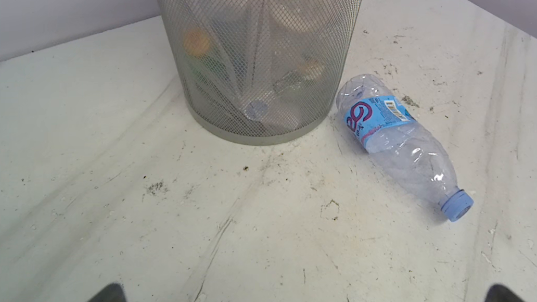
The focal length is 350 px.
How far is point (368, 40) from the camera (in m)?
0.62
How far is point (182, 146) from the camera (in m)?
0.43
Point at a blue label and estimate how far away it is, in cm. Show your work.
Position in the image: (378, 112)
Edge pixels: (353, 132), (398, 103)
Size in the image = sqrt((398 - 353)^2 + (132 - 103)^2) = 54 px
Real size ≈ 6.8 cm
Depth = focal length * real size / size in the image = 350 * 6.8 / 54 = 44.1 cm
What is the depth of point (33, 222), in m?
0.35
